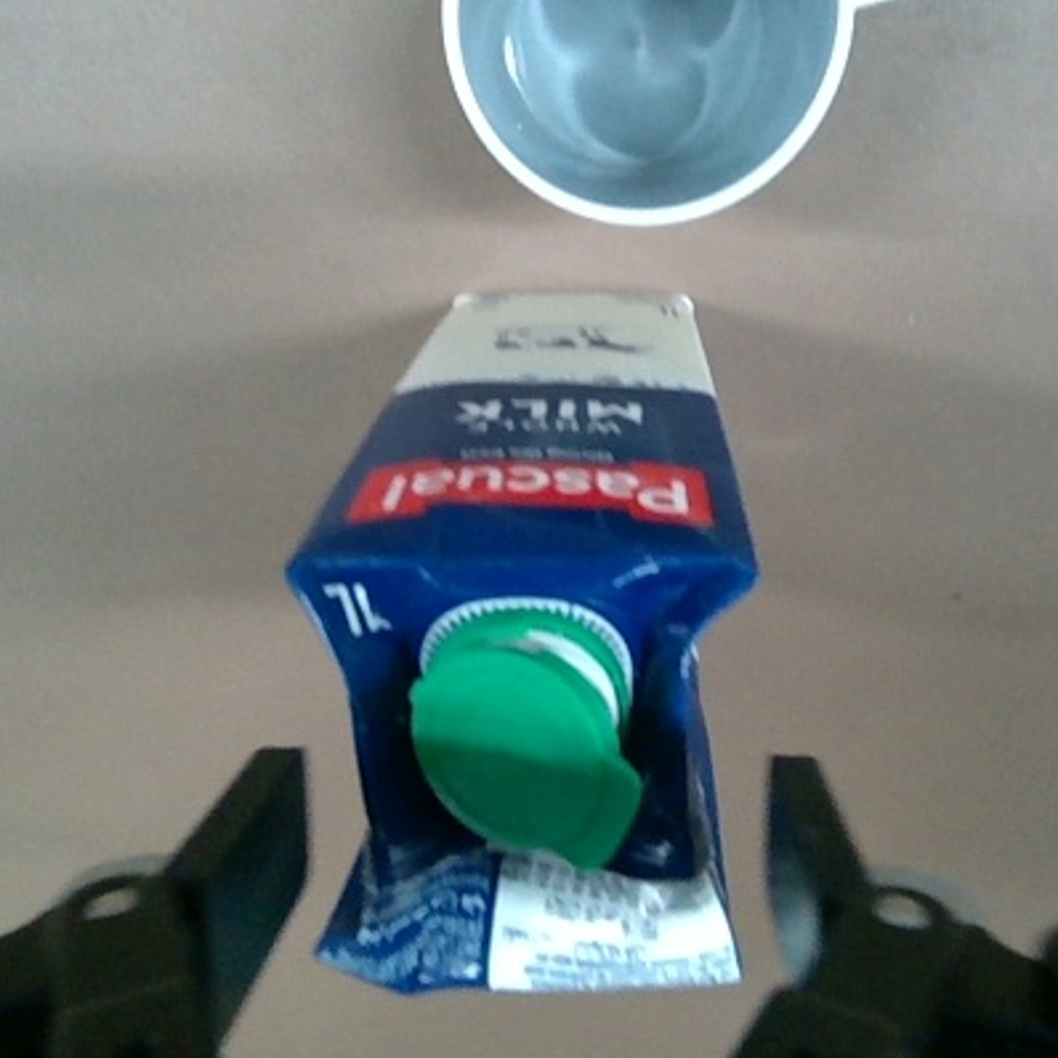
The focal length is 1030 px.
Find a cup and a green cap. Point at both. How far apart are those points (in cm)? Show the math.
Cup: pixel (647, 6), depth: about 29.4 cm
Green cap: pixel (525, 745), depth: about 14.3 cm
Gap in the image plane: about 16.8 cm
Depth gap = 29.4 - 14.3 = 15.1 cm
Total distance = sqrt(gap in the image plane^2 + depth gap^2) = sqrt(16.8^2 + 15.1^2) = 22.6 cm
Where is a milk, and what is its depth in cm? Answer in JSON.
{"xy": [540, 618], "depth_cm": 14.7}
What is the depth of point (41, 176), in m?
0.32
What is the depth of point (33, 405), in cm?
34.0
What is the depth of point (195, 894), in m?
0.12
